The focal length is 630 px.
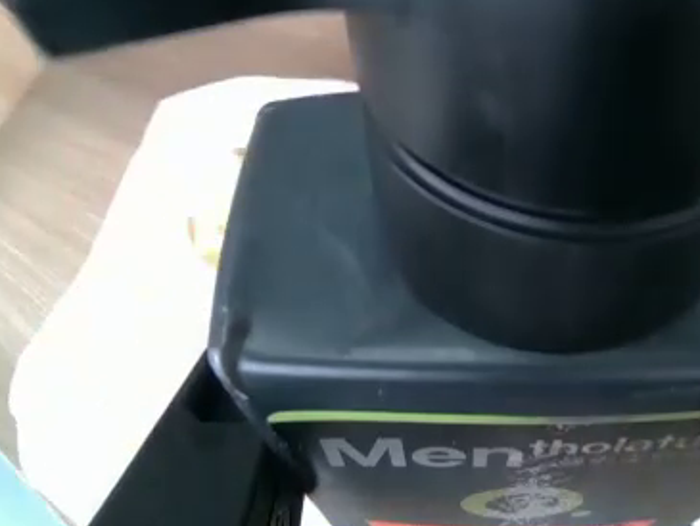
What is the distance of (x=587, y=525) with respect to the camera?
0.096m

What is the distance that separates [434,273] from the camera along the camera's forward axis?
5.8cm

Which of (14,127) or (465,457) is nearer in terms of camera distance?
(465,457)

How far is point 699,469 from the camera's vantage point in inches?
2.87

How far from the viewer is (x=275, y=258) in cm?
6.9

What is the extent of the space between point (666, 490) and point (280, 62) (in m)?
0.571

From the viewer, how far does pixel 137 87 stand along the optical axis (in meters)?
0.684

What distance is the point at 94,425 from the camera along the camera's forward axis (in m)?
0.415

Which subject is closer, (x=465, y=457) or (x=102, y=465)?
(x=465, y=457)

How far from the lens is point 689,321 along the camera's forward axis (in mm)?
58

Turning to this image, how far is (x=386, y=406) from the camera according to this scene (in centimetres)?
6.5

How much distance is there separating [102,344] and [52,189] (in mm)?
307

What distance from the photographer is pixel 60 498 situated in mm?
405

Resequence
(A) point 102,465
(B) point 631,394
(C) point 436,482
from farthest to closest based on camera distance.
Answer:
1. (A) point 102,465
2. (C) point 436,482
3. (B) point 631,394

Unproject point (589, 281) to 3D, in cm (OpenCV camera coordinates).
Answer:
(2.0, 0.2, 5.1)

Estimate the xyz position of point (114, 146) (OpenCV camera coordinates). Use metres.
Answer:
(-0.227, -0.114, 0.651)

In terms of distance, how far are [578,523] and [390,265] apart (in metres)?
0.059

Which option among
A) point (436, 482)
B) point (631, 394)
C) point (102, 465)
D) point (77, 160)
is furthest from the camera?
point (77, 160)

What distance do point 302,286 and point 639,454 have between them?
44mm

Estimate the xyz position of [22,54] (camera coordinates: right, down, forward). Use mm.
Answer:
(-341, -220, 713)

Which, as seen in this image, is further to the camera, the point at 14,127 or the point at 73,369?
the point at 14,127
